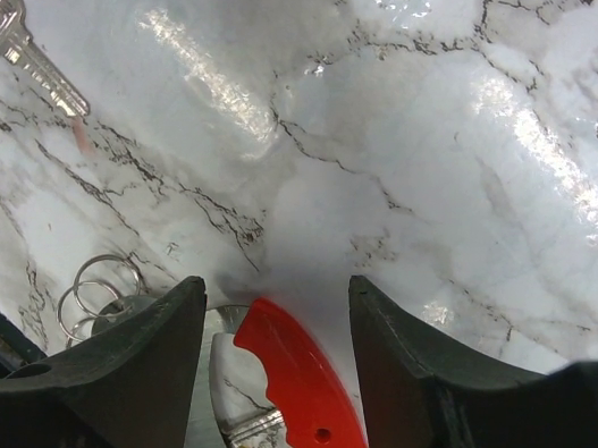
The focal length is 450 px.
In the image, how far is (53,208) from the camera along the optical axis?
6.44 inches

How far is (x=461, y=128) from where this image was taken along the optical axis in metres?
0.129

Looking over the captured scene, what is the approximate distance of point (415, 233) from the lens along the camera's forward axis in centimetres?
14.2

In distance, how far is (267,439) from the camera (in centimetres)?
18.4

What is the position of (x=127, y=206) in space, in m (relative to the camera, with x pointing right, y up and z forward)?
(-0.061, 0.006, 0.158)

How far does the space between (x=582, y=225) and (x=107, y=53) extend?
15.5 cm

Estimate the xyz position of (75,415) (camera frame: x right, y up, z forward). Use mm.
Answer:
(-31, -27, 61)

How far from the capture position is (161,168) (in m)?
0.150

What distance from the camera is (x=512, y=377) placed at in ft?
0.229

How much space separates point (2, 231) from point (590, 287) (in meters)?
0.210

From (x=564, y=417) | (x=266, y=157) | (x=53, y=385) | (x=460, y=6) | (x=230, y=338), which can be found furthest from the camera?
(x=230, y=338)

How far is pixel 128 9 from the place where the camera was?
5.27 inches

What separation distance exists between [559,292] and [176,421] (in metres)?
0.120

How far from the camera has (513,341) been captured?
5.86 inches

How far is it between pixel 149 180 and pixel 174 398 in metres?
0.076

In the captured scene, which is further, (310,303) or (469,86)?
(310,303)

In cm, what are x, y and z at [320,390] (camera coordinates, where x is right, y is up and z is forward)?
(0.8, -6.2, 16.5)

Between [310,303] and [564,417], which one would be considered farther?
[310,303]

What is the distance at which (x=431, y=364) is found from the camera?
0.248 feet

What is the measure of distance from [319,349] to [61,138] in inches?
4.65

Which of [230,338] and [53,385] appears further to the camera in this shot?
[230,338]

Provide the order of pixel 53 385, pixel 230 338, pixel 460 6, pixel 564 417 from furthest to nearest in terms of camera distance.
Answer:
pixel 230 338
pixel 460 6
pixel 53 385
pixel 564 417

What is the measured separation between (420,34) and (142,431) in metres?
0.119
